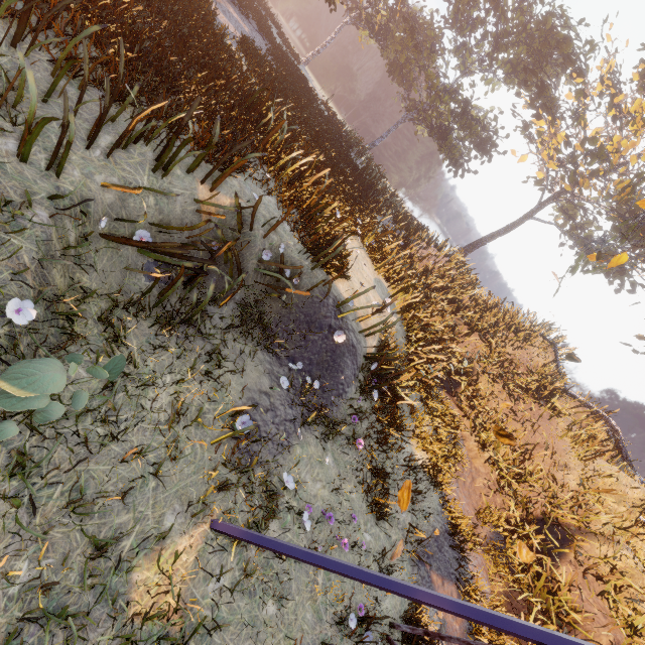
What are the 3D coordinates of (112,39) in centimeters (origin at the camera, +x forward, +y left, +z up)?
(576, 375, 505)

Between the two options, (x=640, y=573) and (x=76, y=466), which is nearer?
(x=76, y=466)

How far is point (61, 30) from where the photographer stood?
183 inches

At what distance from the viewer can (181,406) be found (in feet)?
14.4

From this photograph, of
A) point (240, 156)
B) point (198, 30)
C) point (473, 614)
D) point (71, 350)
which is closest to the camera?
point (473, 614)

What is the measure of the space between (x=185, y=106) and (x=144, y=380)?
5376 millimetres

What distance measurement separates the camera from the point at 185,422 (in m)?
4.36

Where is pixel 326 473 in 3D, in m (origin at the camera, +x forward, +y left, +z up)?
(6.01, -0.07, -2.81)

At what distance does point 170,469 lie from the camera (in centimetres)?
391

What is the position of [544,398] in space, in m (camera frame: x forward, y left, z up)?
(14.88, -10.26, -3.51)

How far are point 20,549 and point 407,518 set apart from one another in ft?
22.3

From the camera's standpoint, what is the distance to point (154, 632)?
3064mm

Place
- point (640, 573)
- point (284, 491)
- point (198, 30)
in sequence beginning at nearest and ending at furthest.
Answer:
point (284, 491), point (198, 30), point (640, 573)

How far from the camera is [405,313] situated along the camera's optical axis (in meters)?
11.6

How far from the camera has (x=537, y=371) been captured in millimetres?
15820

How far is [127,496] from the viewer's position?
3.44 m

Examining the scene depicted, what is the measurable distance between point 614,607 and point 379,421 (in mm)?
9341

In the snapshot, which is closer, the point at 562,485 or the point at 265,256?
the point at 265,256

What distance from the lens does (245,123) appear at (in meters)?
7.98

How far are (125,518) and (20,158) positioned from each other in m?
3.77

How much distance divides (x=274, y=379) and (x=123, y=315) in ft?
9.63

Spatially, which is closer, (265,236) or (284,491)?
(284,491)

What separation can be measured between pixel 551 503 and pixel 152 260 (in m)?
13.9
